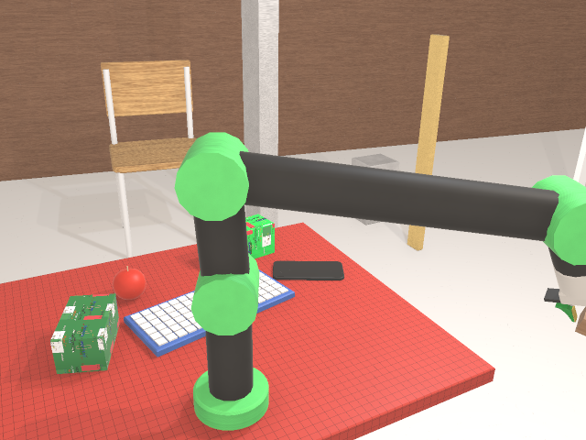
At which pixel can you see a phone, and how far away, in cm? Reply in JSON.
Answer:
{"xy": [308, 270], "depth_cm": 115.9}

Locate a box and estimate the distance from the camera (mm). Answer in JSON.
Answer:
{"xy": [85, 334], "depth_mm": 845}

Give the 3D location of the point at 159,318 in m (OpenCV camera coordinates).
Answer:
(-0.241, 0.178, 0.973)

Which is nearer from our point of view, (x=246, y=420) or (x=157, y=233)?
(x=246, y=420)

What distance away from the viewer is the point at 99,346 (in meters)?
0.844

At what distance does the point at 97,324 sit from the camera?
2.854 feet

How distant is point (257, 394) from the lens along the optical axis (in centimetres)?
77.0

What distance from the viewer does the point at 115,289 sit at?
103.2cm

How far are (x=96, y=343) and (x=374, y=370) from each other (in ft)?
1.461

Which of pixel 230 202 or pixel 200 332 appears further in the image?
pixel 200 332

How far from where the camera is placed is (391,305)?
1.053m

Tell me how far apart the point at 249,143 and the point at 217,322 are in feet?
6.512

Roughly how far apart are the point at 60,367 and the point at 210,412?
10.90 inches

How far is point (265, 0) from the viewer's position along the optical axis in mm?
2260

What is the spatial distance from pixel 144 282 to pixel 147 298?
1.39 inches

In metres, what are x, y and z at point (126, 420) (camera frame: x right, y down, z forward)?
(-0.238, 0.286, 0.768)

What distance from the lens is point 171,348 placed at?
0.909 metres

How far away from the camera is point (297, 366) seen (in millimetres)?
882

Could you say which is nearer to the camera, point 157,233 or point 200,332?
point 200,332
